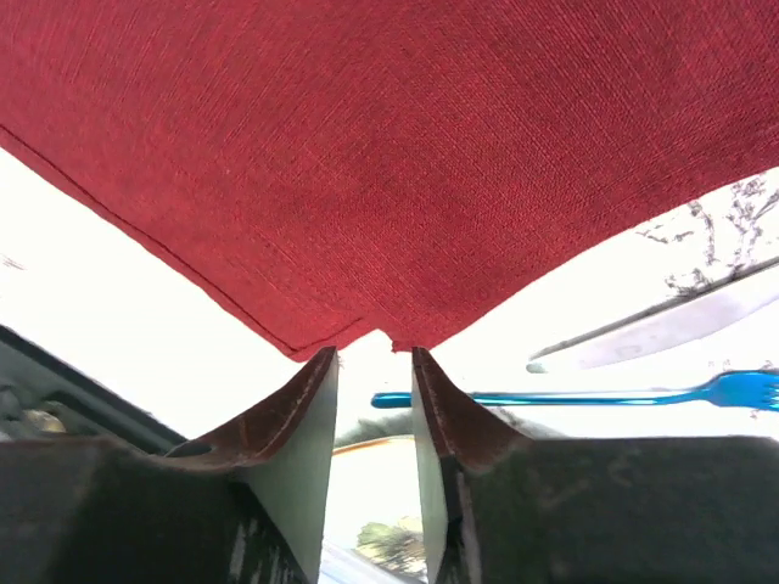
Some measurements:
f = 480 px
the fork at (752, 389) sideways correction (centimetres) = right 16.4
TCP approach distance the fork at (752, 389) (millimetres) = 19
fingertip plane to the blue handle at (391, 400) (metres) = 0.040
